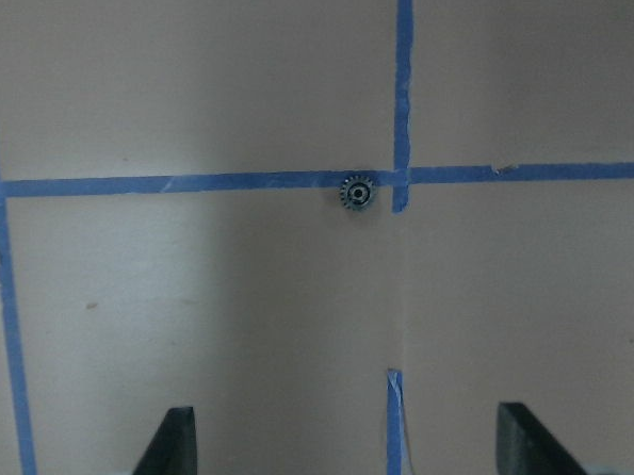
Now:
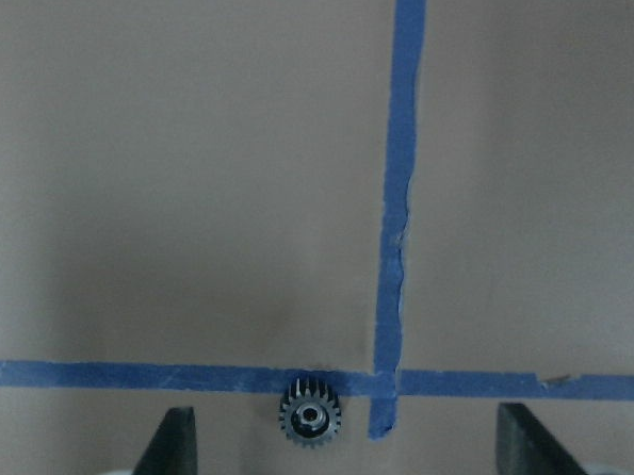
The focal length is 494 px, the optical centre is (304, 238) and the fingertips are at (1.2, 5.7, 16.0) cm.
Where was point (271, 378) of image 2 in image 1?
[333, 177]
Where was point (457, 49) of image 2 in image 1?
out of view
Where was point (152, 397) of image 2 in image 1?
[262, 194]
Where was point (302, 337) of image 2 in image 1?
[350, 149]
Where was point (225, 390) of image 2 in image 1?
[306, 186]
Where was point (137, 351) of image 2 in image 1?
[253, 165]
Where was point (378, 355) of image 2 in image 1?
[396, 158]
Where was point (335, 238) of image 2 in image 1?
[367, 87]
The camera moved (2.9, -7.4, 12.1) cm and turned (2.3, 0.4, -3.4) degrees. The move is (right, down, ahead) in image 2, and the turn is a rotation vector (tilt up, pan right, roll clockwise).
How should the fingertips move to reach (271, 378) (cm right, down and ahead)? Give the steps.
In image 1: (333, 177)
Lens distortion: small
With the camera's turn undone = (333, 177) rotated by (-2.3, -0.4, 3.4) degrees = (332, 199)
Shift in y = 199 − 378 = -179 px
Pixels from centre = 199 − 238 = -39 px
Depth = (focal length × move down − pixels from centre × move ahead) / shift = (494 × (-7.4) − (-39) × 12.1) / (-179) = (-3655.6 − (-471.9)) / (-179) = -3183.7 / (-179) = 17.8 cm
Right of the camera = (x − centre x) × depth / focal length = (271 − 304) × 17.8 / 494 = -1.2 cm
Down from the camera = (y − centre y) × depth / focal length = (378 − 238) × 17.8 / 494 = 5.0 cm
Offset = (right, down, depth) − fingertips = (-1.2, 5.0, 17.8) − (1.2, 5.7, 16.0) = (-2.4, -0.7, 1.8) cm
Between the fingers? no
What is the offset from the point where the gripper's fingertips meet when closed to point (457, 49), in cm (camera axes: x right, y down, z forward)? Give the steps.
In image 1: out of view, so can't triangulate
Estimated depth ≈ 16.0 cm
Right of the camera = (x − centre x) × depth / focal length = (457 − 304) × 16.0 / 494 = 5.0 cm
Down from the camera = (y − centre y) × depth / focal length = (49 − 238) × 16.0 / 494 = -6.1 cm
Offset = (right, down, depth) − fingertips = (5.0, -6.1, 16.0) − (1.2, 5.7, 16.0) = (3.8, -11.8, 0.0) cm
Between the fingers? no
